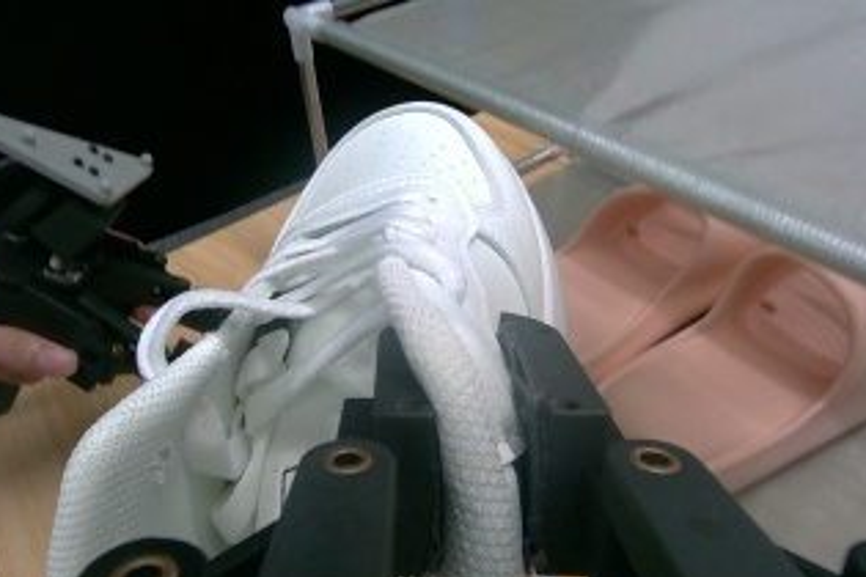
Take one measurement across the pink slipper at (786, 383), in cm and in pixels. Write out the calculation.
Real span: about 9.4 cm
Opposite edges: (718, 302), (831, 437)
Apparent span = sqrt((831 - 718)^2 + (437 - 302)^2) = 176 px
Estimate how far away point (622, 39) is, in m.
0.300
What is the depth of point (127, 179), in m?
0.286
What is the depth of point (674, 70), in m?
0.273
